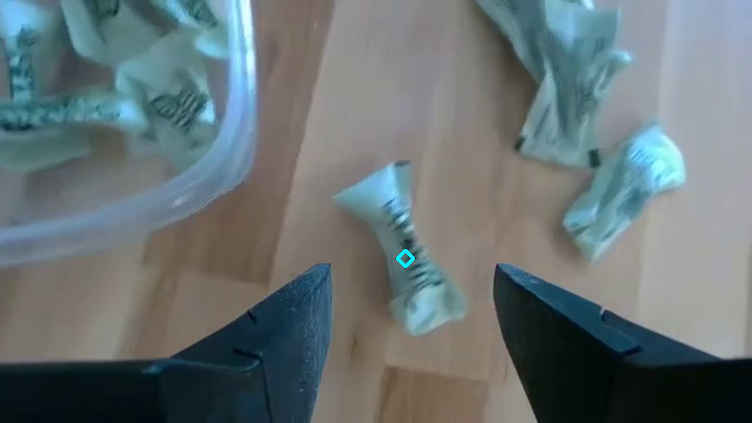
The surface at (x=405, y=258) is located 1.8 centimeters from the end effector's fingertips.
